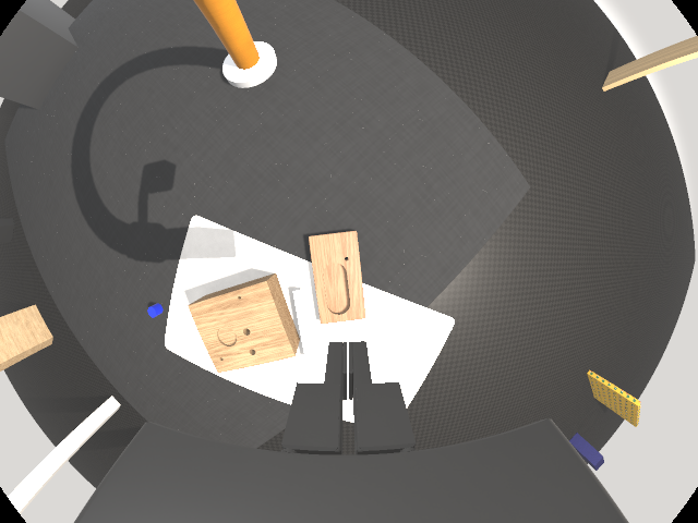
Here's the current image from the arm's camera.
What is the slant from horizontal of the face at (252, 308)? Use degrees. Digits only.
0
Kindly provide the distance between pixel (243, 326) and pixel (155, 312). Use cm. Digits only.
18.6
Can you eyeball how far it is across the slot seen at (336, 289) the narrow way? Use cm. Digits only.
3.4
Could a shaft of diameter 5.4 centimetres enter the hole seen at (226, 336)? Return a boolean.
false
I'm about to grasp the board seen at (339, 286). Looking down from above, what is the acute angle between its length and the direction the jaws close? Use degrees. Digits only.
84
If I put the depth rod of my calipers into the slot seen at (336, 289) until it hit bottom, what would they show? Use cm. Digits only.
0.8
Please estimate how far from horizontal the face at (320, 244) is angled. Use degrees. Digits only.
0
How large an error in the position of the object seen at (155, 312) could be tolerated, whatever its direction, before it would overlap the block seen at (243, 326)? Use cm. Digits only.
10.0
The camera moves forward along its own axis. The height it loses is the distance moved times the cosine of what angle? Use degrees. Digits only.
8
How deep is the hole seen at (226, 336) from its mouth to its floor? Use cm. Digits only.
0.4
